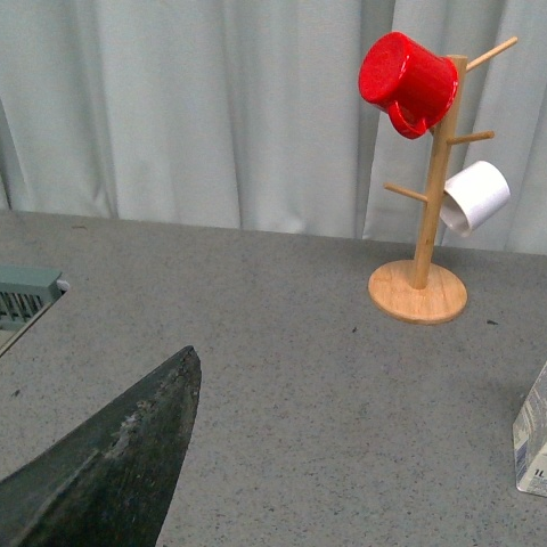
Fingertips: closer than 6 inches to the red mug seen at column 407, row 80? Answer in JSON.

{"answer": false}

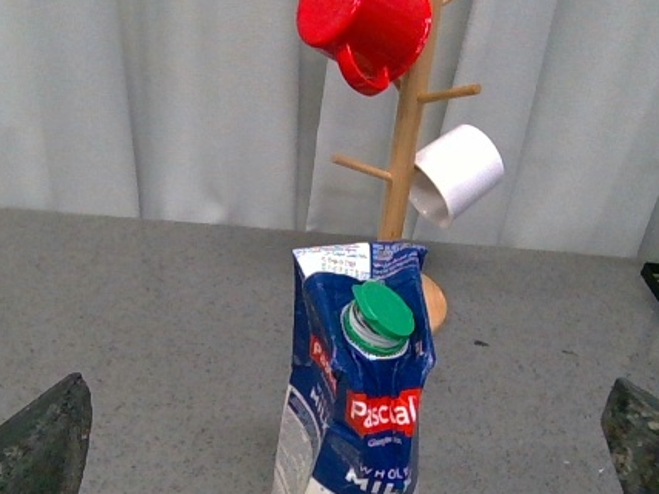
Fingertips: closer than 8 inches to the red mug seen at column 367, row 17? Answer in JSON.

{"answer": false}

